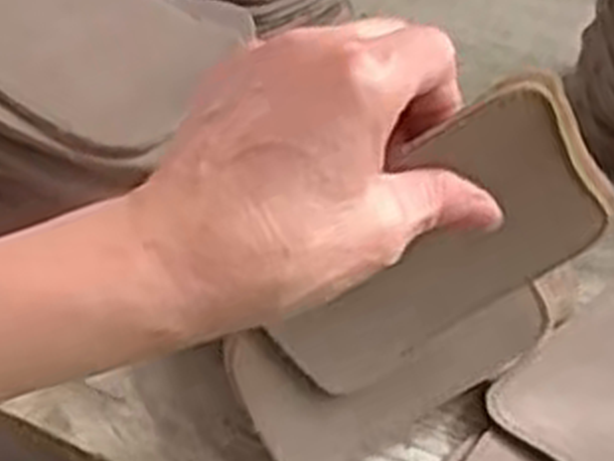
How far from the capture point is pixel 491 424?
1.554 ft

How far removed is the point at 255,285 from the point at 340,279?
2.8cm

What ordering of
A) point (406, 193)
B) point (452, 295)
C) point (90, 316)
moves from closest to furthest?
1. point (90, 316)
2. point (406, 193)
3. point (452, 295)

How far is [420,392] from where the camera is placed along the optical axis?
17.96 inches

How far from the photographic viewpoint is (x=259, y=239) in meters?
0.330

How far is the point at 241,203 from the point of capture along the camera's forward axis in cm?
33.3

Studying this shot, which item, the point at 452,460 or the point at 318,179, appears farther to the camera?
the point at 452,460

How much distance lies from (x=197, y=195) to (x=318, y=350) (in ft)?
0.349

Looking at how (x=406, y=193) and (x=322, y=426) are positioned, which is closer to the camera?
(x=406, y=193)

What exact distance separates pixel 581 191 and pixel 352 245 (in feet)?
0.364

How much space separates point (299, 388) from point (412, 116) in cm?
11.0

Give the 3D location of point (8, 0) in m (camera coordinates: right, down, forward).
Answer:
(-0.118, -0.091, 0.477)

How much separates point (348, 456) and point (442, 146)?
137 mm

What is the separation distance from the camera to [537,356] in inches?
19.27

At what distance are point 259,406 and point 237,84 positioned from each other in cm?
12.4

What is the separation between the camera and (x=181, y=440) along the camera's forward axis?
468mm

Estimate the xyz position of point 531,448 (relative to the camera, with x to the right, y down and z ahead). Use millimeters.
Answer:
(83, 81, 465)

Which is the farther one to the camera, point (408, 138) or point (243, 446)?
point (243, 446)

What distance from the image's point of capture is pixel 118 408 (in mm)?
473

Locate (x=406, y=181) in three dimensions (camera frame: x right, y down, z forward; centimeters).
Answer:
(3.0, -1.5, 37.2)

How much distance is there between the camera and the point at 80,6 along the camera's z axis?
0.480 meters

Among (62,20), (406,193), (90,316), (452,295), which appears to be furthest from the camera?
(62,20)

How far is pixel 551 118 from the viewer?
387 mm
